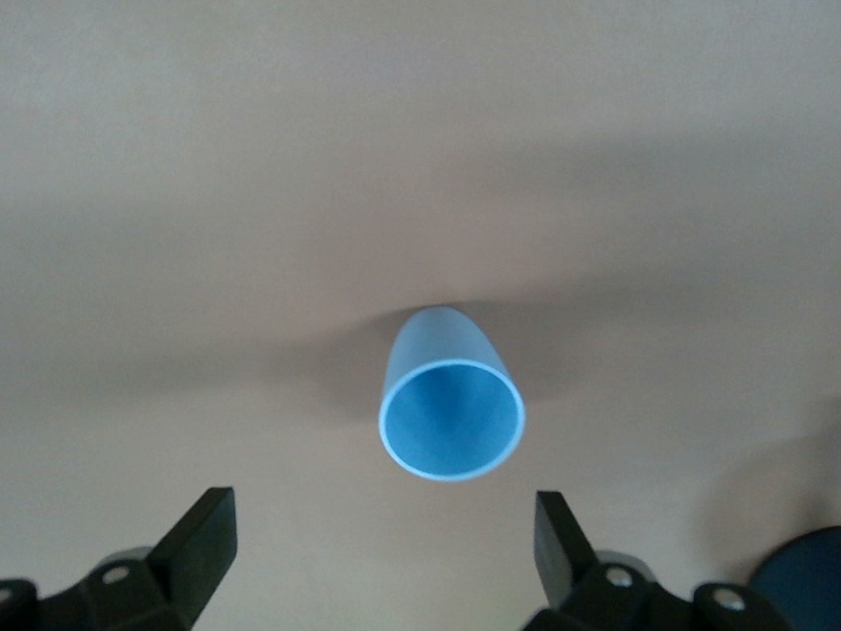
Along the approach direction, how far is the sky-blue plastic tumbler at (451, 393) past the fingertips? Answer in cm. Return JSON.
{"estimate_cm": 19.6}
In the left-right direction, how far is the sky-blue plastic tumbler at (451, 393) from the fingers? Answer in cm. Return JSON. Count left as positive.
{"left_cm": -3.2}
